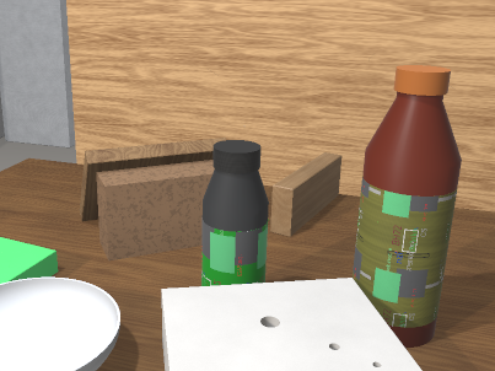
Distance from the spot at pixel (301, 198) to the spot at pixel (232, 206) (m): 0.183
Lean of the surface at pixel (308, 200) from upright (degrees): 0
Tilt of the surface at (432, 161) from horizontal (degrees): 67
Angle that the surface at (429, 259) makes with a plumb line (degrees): 0
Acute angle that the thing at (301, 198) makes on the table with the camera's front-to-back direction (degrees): 28
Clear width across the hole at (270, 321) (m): 0.011
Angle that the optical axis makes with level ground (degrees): 20
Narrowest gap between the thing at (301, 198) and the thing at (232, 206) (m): 0.114
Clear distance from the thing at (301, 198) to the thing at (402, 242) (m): 0.112
